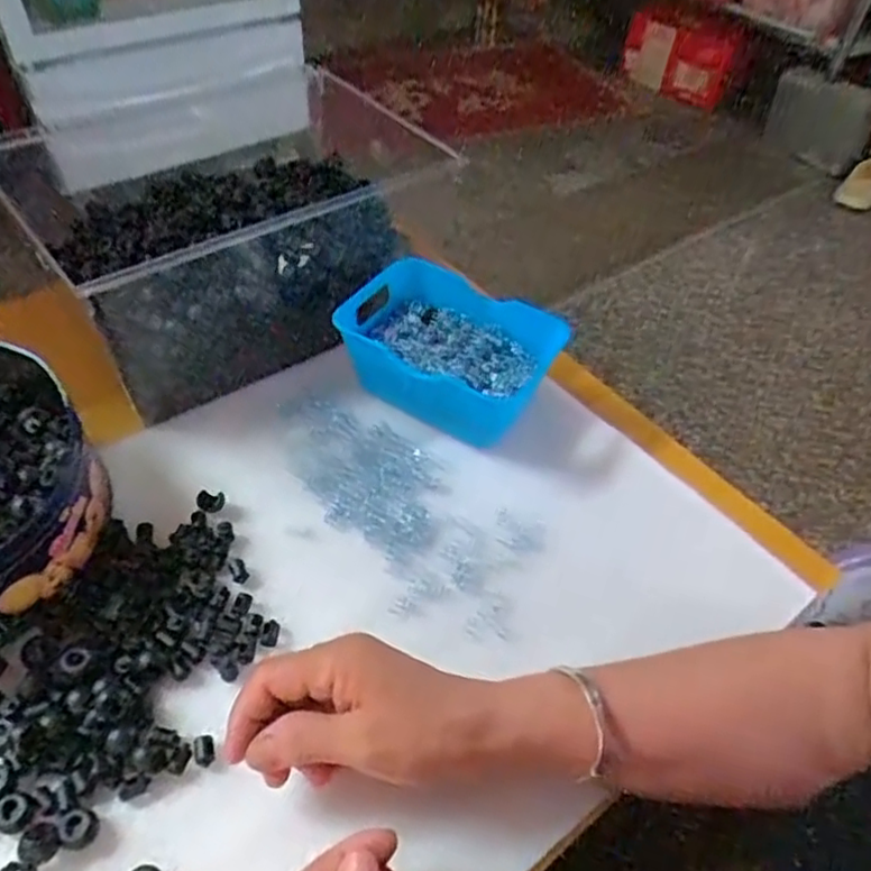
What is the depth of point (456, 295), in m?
0.51
